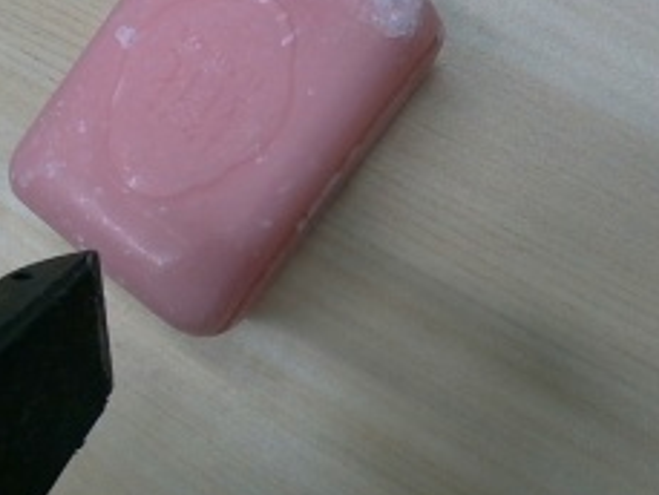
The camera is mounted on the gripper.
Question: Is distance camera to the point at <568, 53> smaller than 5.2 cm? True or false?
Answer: False

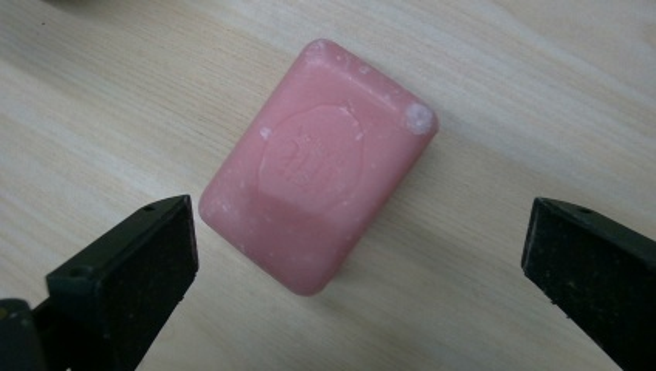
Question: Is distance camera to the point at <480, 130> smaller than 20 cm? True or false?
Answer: True

